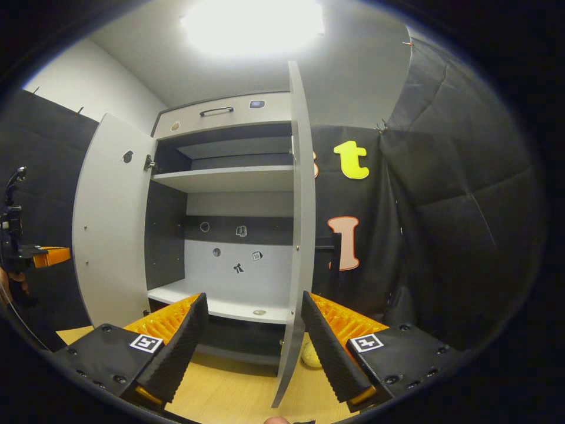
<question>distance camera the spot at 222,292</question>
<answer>Approximately 62.0 centimeters</answer>
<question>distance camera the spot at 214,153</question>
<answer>Approximately 68.5 centimeters</answer>
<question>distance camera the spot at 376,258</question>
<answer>Approximately 92.1 centimeters</answer>
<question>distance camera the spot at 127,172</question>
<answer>Approximately 40.6 centimeters</answer>
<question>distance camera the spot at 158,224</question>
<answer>Approximately 53.4 centimeters</answer>
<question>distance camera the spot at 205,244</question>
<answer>Approximately 70.3 centimeters</answer>
